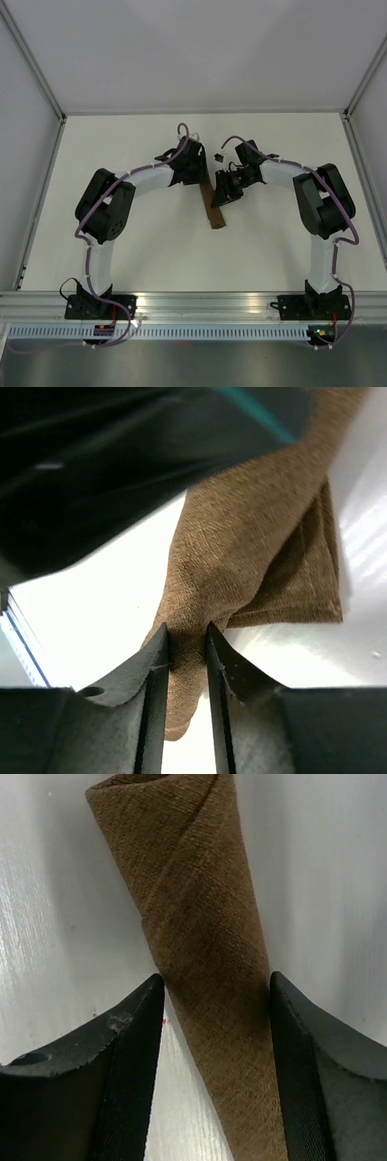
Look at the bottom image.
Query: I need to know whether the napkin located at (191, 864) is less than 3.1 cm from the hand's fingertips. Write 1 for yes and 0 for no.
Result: 0
